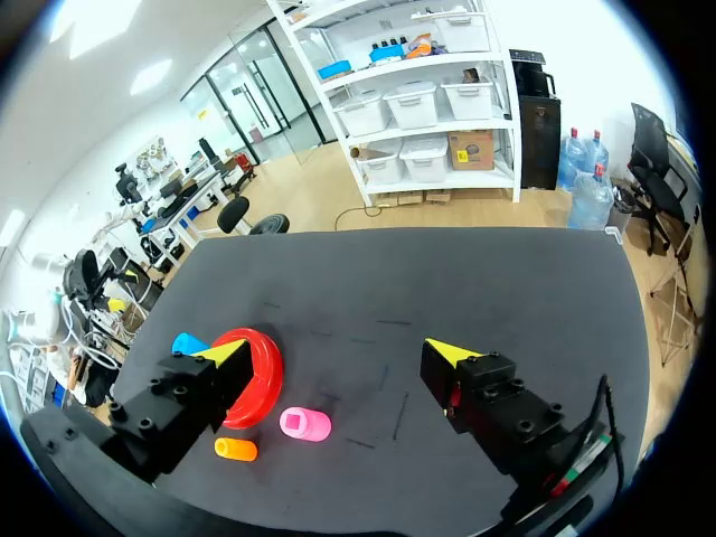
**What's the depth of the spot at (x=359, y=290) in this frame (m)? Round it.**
0.4 m.

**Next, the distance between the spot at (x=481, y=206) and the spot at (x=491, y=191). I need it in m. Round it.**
0.2 m.

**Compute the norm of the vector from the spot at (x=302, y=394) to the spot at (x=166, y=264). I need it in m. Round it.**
3.9 m.

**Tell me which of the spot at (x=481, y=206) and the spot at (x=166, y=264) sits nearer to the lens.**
The spot at (x=481, y=206).

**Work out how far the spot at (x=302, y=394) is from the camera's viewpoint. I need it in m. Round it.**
0.3 m.

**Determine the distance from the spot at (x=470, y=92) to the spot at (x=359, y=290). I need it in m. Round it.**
1.2 m.

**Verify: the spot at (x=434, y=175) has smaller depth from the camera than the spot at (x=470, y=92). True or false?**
False.

